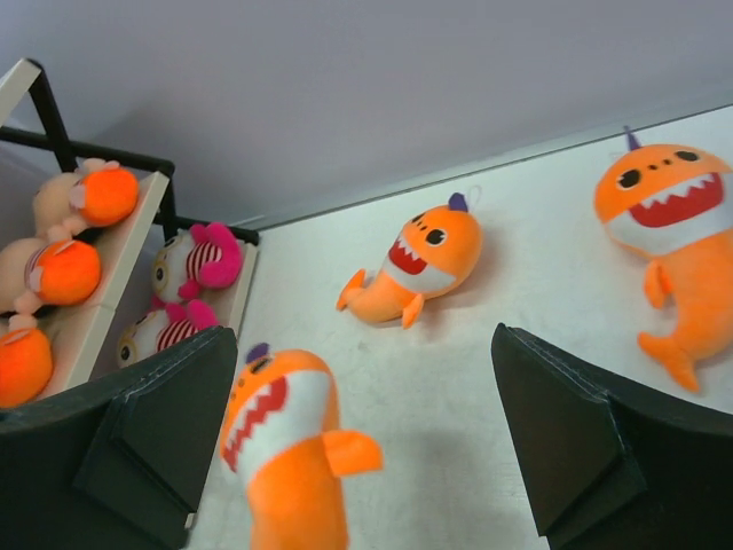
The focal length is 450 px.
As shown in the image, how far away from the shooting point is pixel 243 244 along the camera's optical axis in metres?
0.821

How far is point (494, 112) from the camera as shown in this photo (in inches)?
24.51

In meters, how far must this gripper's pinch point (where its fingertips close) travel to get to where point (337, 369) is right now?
0.483

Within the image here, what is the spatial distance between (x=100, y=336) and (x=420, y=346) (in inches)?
15.64

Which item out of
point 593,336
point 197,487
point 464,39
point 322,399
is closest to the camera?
point 197,487

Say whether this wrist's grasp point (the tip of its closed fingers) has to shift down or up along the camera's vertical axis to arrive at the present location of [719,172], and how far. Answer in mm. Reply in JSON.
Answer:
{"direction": "up", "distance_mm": 110}

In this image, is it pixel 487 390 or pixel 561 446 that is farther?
pixel 487 390

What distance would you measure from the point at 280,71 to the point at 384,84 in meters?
0.141

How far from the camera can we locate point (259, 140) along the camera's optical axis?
0.724m

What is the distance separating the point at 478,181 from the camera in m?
0.659

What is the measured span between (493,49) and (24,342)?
64.4 centimetres

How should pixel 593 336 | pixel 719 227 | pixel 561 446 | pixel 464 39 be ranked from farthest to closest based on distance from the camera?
pixel 464 39 > pixel 593 336 > pixel 719 227 > pixel 561 446

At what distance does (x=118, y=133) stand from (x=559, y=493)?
0.837m

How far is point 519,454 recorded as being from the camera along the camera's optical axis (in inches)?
4.95

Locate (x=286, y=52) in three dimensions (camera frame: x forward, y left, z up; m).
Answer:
(0.576, 0.099, 0.284)

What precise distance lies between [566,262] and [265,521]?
419 millimetres

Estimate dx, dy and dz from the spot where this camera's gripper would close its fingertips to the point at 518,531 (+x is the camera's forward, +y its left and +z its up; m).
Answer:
(0.266, -0.146, -0.221)

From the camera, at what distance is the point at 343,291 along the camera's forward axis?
2.128ft

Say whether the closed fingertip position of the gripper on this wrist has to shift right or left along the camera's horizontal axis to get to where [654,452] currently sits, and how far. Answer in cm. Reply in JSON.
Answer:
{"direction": "right", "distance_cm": 4.6}

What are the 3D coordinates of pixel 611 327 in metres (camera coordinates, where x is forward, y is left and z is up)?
(0.463, -0.255, -0.055)

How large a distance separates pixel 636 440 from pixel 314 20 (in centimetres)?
57.7

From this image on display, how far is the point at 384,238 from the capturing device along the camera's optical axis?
69.5 centimetres

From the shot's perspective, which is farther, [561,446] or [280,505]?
[280,505]

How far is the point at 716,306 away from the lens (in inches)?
15.03

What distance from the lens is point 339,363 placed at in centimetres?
62.0

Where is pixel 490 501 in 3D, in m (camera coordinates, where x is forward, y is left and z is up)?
(0.439, -0.124, -0.224)

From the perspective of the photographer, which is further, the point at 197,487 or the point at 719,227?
the point at 719,227
